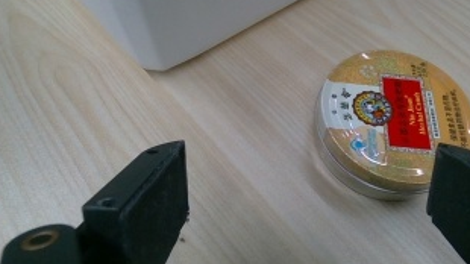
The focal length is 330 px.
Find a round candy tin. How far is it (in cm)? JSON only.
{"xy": [394, 108], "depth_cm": 14.6}
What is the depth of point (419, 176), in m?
0.131
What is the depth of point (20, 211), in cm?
13.6
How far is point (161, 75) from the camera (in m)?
0.175
